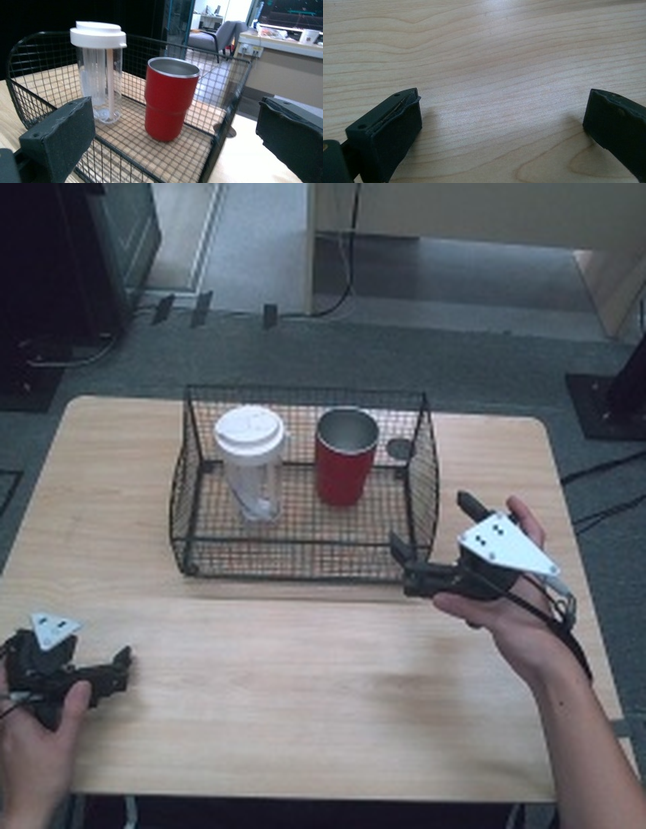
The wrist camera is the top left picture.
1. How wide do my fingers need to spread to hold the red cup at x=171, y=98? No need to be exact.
approximately 8 cm
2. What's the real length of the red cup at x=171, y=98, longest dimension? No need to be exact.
approximately 15 cm
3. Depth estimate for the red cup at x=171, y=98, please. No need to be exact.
approximately 24 cm
